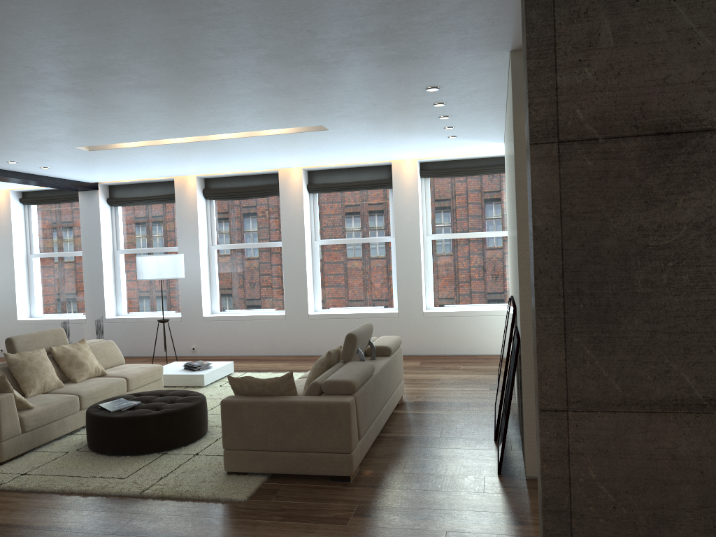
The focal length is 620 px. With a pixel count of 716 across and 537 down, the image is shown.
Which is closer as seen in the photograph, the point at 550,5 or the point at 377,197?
the point at 550,5

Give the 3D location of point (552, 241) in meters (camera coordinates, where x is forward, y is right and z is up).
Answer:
(2.32, 0.73, 0.10)

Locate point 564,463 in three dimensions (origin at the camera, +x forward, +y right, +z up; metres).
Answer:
(2.35, 0.78, -0.74)

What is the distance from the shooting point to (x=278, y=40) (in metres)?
3.88

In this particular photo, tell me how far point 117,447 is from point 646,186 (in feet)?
15.1

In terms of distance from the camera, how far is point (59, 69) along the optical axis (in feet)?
14.0

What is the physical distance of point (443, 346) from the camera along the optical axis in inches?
373

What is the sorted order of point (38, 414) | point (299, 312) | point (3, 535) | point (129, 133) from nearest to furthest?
point (3, 535)
point (38, 414)
point (129, 133)
point (299, 312)

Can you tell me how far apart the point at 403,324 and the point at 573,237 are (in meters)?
7.36

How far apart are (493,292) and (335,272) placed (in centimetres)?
256

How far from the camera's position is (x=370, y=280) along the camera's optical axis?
1003 centimetres

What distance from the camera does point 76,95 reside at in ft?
16.3

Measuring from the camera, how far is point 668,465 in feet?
7.43

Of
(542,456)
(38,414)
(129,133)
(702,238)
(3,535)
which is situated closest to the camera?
(702,238)

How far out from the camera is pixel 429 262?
386 inches

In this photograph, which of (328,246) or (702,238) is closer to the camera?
(702,238)

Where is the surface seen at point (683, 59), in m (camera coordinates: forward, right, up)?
(2.20, 1.16, 0.74)

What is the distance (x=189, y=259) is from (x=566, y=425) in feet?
28.9

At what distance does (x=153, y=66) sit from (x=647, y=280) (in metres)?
3.52

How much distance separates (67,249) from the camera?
1128 centimetres

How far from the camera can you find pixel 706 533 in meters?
2.25

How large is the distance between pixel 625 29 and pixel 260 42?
2.36m

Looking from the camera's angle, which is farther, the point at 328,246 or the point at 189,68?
the point at 328,246
